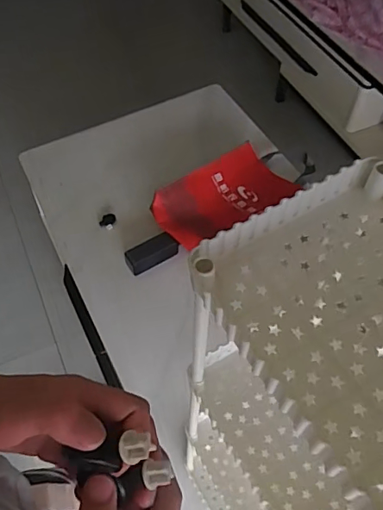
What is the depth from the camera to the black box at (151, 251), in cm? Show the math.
Opposite edges: (127, 266), (175, 240)
Physical size parallel to the image plane ≈ 13.9 cm
Size in the image = √((175 - 127)² + (266 - 240)²) = 55 px
Focal length ≈ 490 px
Distance from the camera = focal length × physical size / size in the image = 490 × 13.9 / 55 = 123.8 cm
